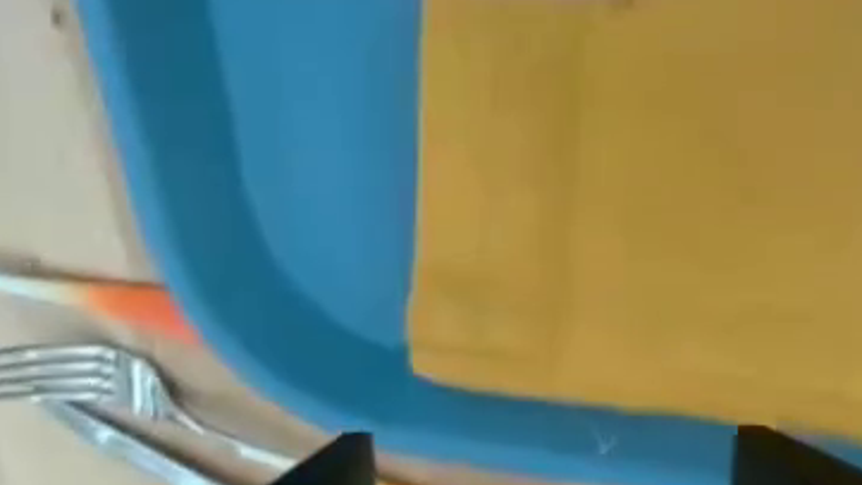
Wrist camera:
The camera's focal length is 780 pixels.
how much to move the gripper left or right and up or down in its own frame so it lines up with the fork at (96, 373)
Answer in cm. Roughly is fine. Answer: It's 15 centimeters to the left and 6 centimeters down in the gripper's frame.
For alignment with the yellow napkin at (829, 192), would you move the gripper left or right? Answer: The yellow napkin at (829, 192)? right.
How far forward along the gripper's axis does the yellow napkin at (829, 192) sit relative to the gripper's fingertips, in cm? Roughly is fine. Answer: Estimated 7 centimeters.
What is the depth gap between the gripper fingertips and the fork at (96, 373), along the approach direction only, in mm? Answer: 163 millimeters.
